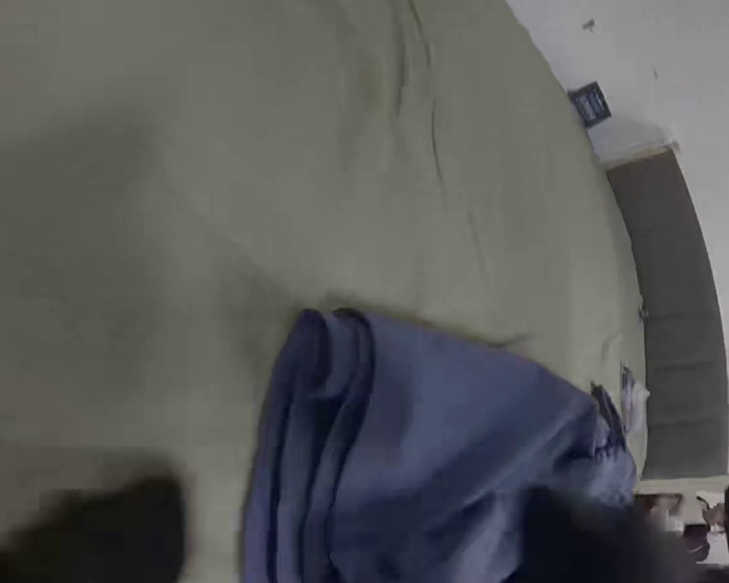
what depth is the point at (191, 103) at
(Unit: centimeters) 10.3cm
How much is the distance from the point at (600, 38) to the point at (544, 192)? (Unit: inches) 37.4in
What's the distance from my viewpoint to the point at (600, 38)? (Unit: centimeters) 80.8cm
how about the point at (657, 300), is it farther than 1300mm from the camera no
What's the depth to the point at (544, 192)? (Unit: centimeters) 35.0cm
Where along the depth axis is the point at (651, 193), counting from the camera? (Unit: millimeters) 1038mm
